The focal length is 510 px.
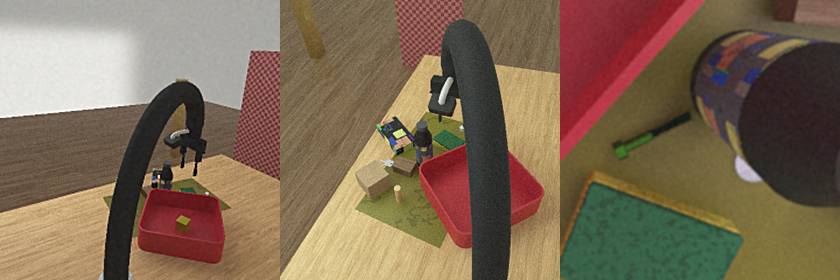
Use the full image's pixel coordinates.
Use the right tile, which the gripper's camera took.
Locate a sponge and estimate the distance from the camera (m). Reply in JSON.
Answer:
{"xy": [646, 247], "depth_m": 0.262}

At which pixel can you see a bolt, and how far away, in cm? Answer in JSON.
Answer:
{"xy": [648, 136], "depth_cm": 26.6}

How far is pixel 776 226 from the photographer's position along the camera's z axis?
301 millimetres

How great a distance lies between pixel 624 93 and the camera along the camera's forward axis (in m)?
0.27

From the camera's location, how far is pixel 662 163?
279 mm

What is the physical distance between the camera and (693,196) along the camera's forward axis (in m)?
0.29

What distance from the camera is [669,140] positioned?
276mm

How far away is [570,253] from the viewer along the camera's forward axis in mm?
255

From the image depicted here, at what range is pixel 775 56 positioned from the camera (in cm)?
18.1

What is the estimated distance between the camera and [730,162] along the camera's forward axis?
28.6 cm
